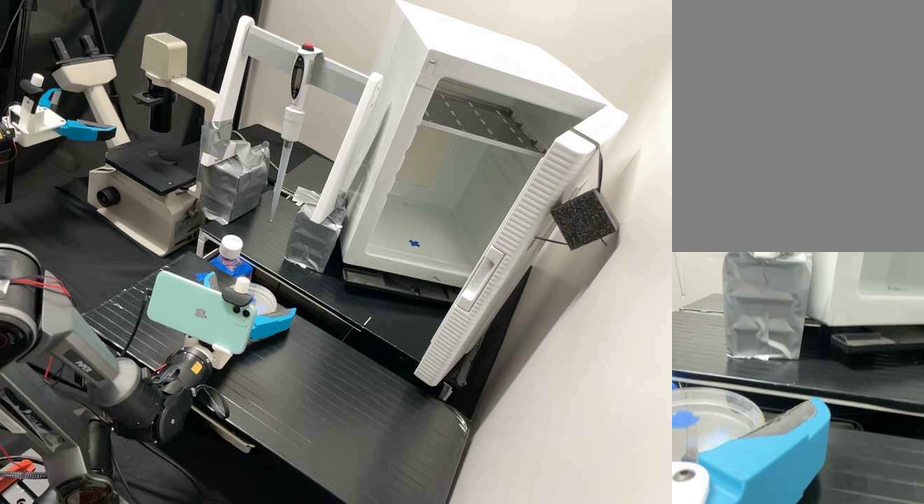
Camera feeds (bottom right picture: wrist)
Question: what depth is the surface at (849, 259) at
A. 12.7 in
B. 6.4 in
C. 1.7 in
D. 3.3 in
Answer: A. 12.7 in

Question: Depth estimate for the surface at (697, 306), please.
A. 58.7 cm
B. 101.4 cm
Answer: A. 58.7 cm

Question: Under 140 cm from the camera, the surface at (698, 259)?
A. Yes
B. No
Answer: A. Yes

